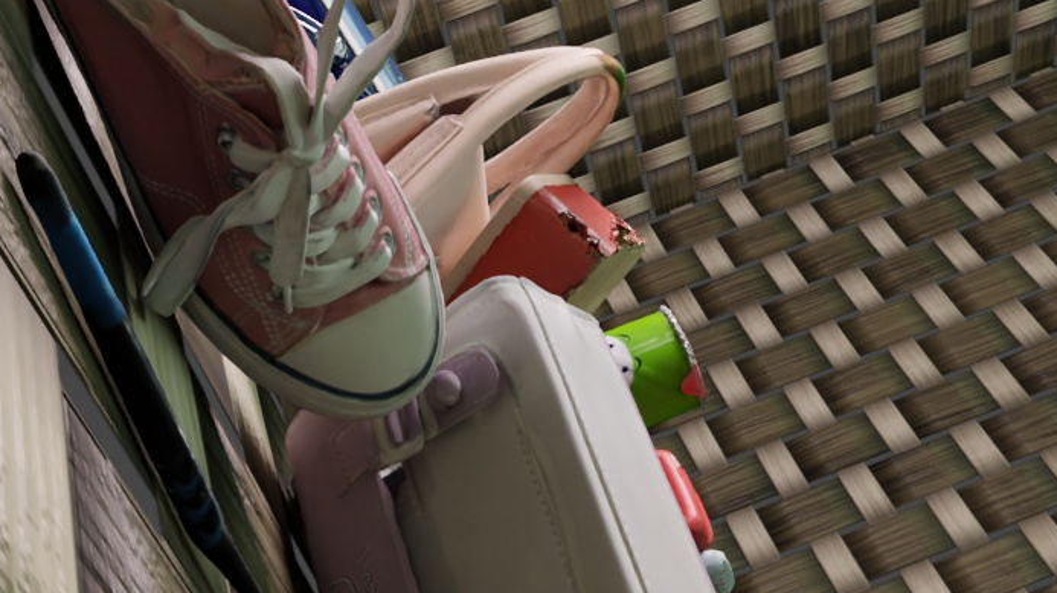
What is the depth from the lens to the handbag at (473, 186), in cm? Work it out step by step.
Edges: (400, 187), (624, 73)
Physical size across the view ≈ 13.5 cm
Size in pixels = sqrt((624 - 400)^2 + (187 - 73)^2) = 251 px
Focal length ≈ 1400 px
Depth = focal length * physical size / size in pixels = 1400 * 13.5 / 251 = 75.3 cm
